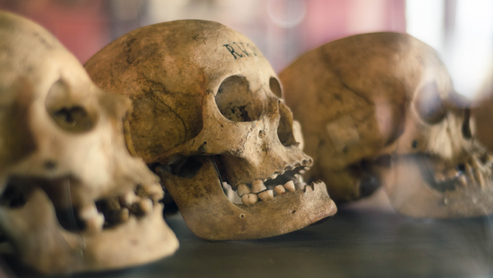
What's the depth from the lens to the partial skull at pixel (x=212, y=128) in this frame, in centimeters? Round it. 40 centimeters.
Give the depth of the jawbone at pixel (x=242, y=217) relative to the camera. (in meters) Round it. 0.41 meters.
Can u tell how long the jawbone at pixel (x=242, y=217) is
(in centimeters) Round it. 11 centimeters.
